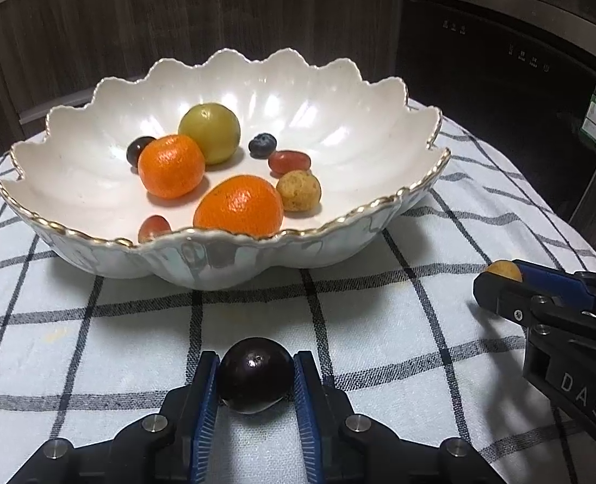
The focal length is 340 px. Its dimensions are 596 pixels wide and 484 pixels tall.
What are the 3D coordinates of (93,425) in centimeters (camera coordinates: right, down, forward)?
(-8.5, 7.7, 10.6)

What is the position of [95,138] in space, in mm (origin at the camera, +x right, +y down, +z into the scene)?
(-163, -90, 231)

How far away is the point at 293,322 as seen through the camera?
0.156 metres

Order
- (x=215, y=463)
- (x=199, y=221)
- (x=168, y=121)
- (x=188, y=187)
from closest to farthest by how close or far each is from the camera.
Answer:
(x=215, y=463) → (x=199, y=221) → (x=188, y=187) → (x=168, y=121)

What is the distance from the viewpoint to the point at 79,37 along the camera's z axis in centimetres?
52.3

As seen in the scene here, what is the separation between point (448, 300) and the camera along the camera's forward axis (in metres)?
0.168

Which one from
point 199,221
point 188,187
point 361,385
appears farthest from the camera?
point 188,187

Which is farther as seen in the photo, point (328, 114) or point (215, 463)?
point (328, 114)

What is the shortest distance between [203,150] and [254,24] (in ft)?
2.037

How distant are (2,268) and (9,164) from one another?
190 millimetres

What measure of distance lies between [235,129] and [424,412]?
21.1 centimetres

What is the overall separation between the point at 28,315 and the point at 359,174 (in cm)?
23.1

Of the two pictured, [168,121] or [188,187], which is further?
[168,121]

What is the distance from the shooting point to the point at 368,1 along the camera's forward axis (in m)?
0.672

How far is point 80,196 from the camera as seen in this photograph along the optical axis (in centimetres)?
19.5

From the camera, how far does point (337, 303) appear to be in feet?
0.542

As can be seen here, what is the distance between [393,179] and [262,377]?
139mm

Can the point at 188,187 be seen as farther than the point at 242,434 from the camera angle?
Yes

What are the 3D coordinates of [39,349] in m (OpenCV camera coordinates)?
(-0.132, 0.053, 0.127)

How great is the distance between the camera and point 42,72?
21.00 inches

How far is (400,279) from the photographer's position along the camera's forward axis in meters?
0.178

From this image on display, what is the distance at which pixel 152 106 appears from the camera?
0.270 m

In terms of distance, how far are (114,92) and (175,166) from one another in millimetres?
139
